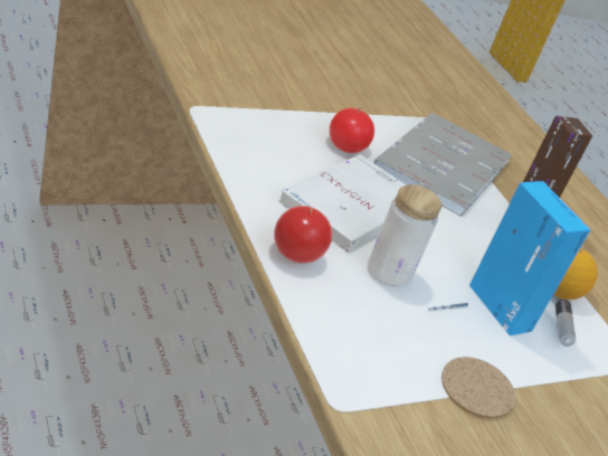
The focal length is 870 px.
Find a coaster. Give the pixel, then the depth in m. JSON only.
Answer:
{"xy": [478, 387], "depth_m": 0.980}

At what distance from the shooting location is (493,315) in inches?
43.17

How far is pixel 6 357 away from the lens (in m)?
1.957

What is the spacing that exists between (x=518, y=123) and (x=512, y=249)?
57.5 cm

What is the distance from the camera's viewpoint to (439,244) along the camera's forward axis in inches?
47.01

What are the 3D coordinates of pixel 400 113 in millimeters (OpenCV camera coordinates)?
(164, -195, 1476)

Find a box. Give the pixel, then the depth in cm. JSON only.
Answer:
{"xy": [528, 257], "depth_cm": 103.4}

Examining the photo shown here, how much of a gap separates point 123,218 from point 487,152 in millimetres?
1301

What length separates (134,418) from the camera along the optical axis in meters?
1.910

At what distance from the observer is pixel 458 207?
1262 mm

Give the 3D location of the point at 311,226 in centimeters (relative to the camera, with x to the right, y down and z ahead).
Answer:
(0.9, -0.2, 104.1)

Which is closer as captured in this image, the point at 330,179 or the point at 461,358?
the point at 461,358

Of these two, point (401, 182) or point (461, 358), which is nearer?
point (461, 358)

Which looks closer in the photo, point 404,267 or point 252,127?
point 404,267

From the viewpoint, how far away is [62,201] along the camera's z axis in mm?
2408

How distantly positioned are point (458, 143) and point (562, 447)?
600 mm

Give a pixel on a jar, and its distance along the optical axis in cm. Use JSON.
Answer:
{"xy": [405, 235], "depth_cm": 103.9}

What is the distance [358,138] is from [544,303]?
386 mm

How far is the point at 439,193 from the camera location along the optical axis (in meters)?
1.266

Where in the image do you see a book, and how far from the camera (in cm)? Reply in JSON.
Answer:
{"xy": [444, 162], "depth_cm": 134.4}

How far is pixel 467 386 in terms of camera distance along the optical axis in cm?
97.6
